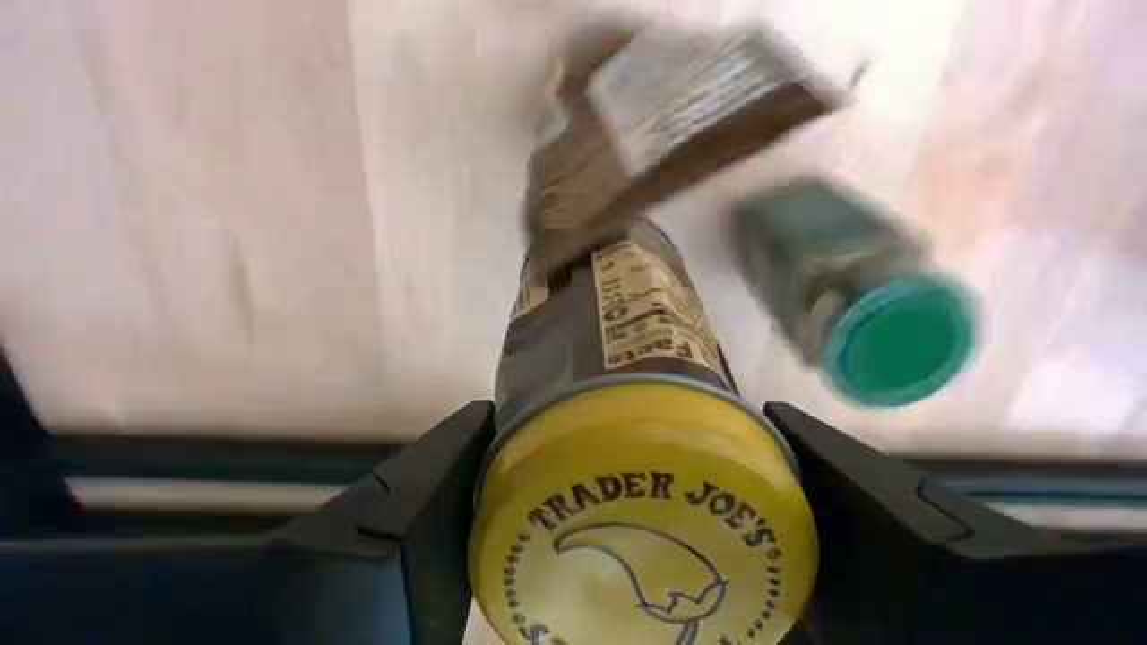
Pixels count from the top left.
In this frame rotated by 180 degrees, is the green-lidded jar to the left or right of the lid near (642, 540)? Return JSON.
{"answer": "left"}
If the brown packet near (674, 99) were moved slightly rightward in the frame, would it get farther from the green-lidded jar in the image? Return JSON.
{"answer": "no"}
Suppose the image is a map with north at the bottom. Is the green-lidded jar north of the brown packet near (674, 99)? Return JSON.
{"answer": "yes"}
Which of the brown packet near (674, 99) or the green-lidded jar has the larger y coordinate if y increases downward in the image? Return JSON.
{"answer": "the green-lidded jar"}
